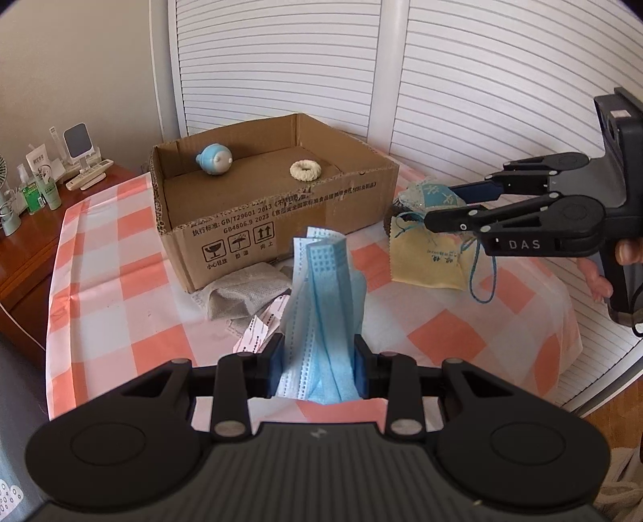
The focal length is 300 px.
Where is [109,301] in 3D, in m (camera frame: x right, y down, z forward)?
(-0.219, 0.033, 0.261)

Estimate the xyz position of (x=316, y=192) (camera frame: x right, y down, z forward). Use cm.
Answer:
(-0.1, -7.3, 27.6)

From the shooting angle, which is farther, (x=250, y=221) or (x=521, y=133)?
(x=521, y=133)

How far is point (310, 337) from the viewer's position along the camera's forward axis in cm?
13.3

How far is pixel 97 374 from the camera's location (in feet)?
0.67

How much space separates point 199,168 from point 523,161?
0.44m

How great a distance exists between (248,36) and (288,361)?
30.81 inches

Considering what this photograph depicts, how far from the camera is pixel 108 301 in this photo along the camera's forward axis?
0.26 meters

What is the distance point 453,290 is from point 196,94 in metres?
0.94

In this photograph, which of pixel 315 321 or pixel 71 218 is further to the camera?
pixel 71 218

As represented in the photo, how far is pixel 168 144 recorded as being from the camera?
0.38 meters

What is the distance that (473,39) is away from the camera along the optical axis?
324 mm

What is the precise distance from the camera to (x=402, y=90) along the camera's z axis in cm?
45.8

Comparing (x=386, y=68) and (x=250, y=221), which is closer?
(x=250, y=221)

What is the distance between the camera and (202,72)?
72.1 cm

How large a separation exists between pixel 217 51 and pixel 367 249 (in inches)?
29.49

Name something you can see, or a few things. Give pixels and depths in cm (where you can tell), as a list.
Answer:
- cardboard box [225, 237]: 25.3 cm
- blue cord [495, 280]
- blue face mask [326, 298]: 12.9 cm

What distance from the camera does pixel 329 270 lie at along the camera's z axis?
4.99 inches
